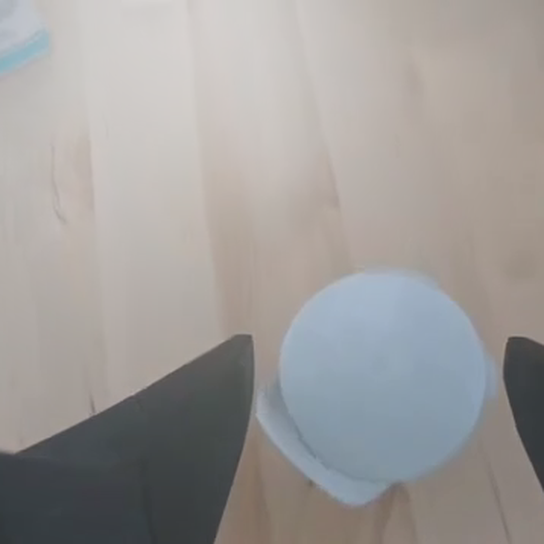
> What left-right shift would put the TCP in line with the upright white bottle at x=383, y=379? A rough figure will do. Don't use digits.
left three millimetres
